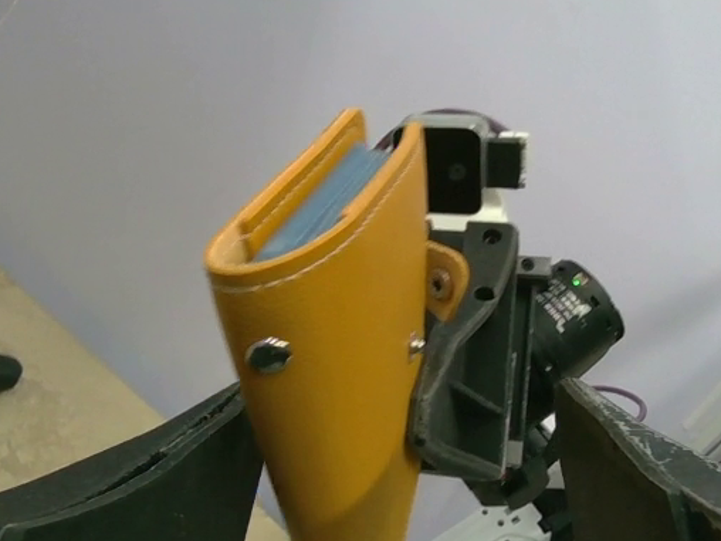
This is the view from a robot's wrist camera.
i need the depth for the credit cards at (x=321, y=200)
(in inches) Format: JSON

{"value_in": 4.7}

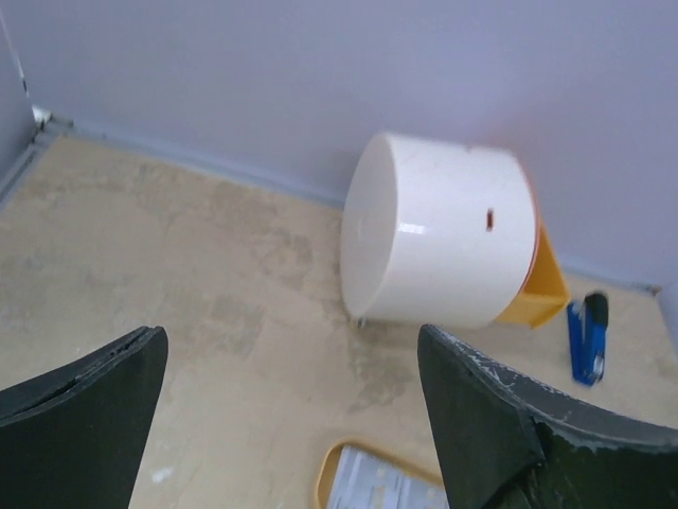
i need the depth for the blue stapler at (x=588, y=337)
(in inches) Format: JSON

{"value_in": 28.6}

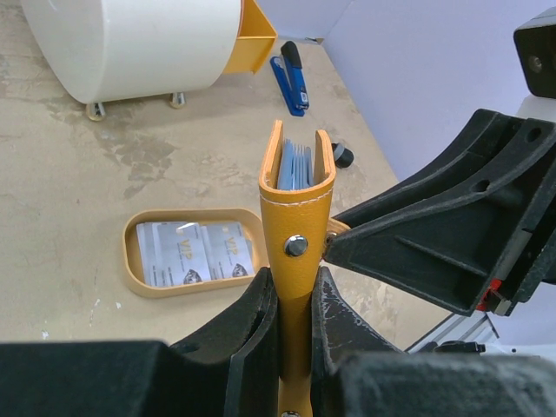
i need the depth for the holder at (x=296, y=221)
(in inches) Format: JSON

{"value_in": 3.9}

